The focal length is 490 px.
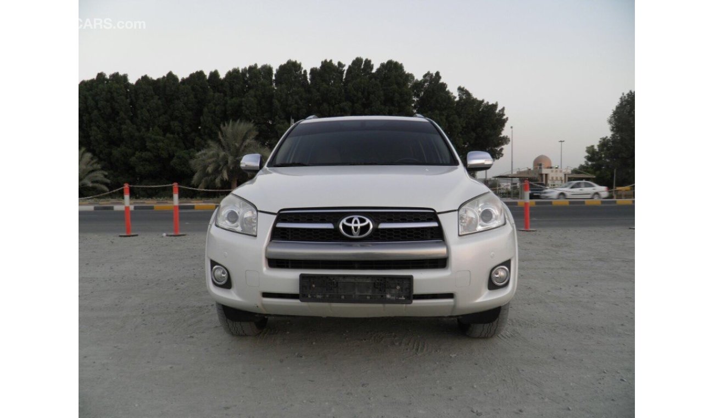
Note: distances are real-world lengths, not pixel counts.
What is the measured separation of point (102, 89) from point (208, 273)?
3407 cm

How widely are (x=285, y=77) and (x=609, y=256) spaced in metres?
29.4

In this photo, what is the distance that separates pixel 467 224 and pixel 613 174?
49.2 metres

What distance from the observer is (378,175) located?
2885mm

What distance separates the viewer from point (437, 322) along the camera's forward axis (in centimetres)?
335

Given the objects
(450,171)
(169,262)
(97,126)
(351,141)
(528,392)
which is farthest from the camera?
(97,126)

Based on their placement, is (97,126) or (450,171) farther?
(97,126)

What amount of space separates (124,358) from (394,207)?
68.8 inches

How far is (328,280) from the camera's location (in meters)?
2.38

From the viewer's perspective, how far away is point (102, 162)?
30938mm

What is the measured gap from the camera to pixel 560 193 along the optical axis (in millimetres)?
26891

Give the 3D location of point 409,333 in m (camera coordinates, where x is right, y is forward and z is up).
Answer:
(0.33, 3.11, -0.79)

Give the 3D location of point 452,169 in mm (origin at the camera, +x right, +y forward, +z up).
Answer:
(640, 3252, 266)

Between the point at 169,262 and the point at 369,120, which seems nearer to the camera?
the point at 369,120

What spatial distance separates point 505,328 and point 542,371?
67 cm

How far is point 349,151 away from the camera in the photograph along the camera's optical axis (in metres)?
3.67

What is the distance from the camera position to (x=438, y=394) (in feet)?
7.50

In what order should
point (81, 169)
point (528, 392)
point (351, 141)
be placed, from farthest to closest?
point (81, 169), point (351, 141), point (528, 392)

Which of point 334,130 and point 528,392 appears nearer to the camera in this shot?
point 528,392

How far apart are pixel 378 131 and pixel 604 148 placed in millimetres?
54906

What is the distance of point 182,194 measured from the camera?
3072cm

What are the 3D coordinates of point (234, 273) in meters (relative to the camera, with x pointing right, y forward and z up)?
(-0.63, 2.53, -0.33)

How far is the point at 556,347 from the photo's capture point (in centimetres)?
287
